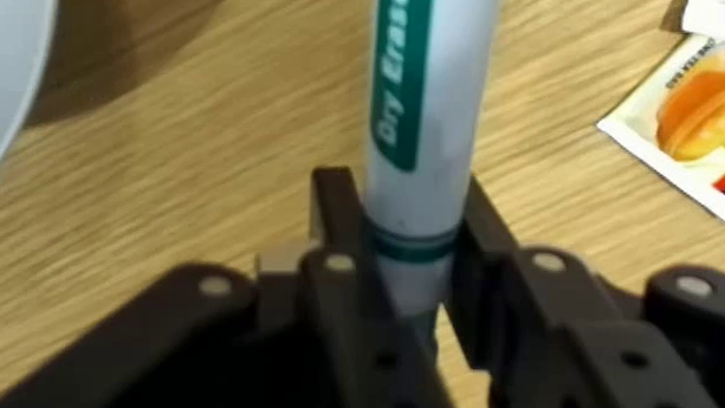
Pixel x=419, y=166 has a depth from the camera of 13.5 centimeters.
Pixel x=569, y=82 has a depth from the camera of 25.2 centimeters.
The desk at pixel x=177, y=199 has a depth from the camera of 25.2 centimeters.
